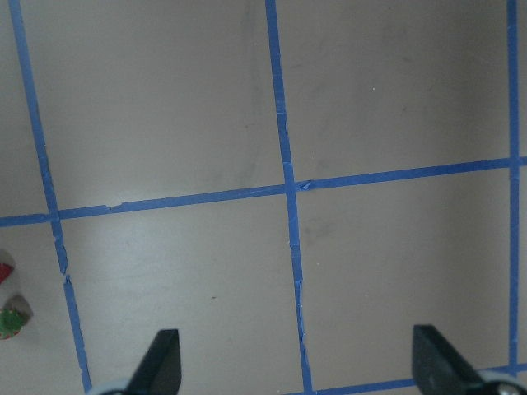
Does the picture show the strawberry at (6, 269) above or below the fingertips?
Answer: above
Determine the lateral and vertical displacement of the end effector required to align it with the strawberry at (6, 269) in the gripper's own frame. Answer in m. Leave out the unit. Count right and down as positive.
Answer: (-0.281, 0.039)
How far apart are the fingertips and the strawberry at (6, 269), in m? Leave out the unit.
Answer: 0.362
